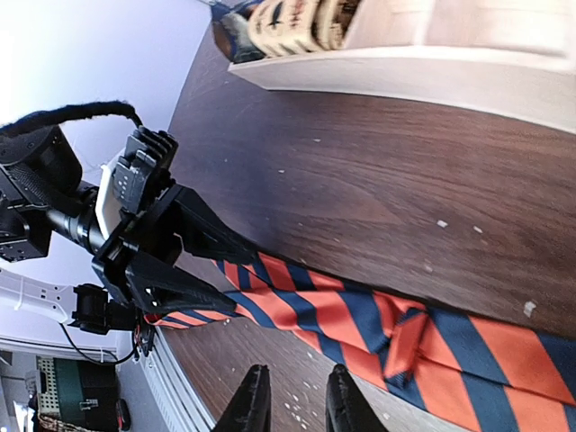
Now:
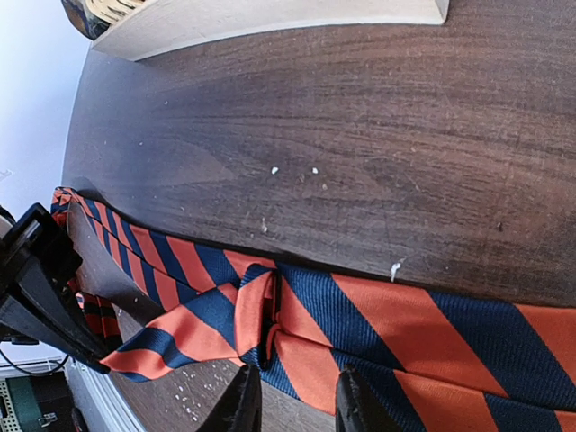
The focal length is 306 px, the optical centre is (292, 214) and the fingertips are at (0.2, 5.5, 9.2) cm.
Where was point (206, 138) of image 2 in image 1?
[370, 183]
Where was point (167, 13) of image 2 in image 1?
[350, 67]
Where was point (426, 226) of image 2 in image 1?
[554, 279]
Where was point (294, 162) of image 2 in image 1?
[460, 220]
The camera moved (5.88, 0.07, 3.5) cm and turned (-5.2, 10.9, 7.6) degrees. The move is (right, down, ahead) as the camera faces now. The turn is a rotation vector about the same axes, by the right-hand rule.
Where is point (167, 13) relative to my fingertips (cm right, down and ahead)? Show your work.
Same point in image 1: (350, 67)
Lens distortion: too large to triangulate
Depth by eye ≈ 13.3 cm
Right of the camera ≈ -6.8 cm
Down from the camera ≈ -11.0 cm
Offset = (right, down, depth) - fingertips = (-6.8, -11.0, 13.3) - (0.2, 5.5, 9.2) = (-7.0, -16.5, 4.1) cm
If I closed now, would that point be between the fingertips? no
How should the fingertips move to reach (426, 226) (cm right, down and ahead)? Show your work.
Same point in image 1: (554, 279)
Lens distortion: too large to triangulate
Depth by eye ≈ 9.1 cm
Right of the camera ≈ 4.2 cm
Down from the camera ≈ 0.4 cm
Offset = (right, down, depth) - fingertips = (4.2, 0.4, 9.1) - (0.2, 5.5, 9.2) = (4.0, -5.1, -0.1) cm
If I closed now, would that point be between the fingertips? no
